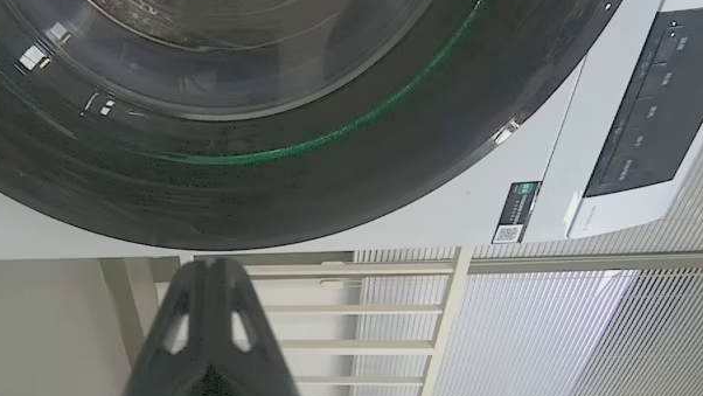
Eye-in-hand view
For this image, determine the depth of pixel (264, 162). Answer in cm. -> 41.2 cm
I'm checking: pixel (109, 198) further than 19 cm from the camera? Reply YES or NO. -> YES
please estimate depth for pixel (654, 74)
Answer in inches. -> 16.0 in
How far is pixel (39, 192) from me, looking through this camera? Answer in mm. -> 370 mm
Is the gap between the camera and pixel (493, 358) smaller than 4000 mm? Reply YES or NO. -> YES
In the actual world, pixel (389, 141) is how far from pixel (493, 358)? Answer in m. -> 1.865 m
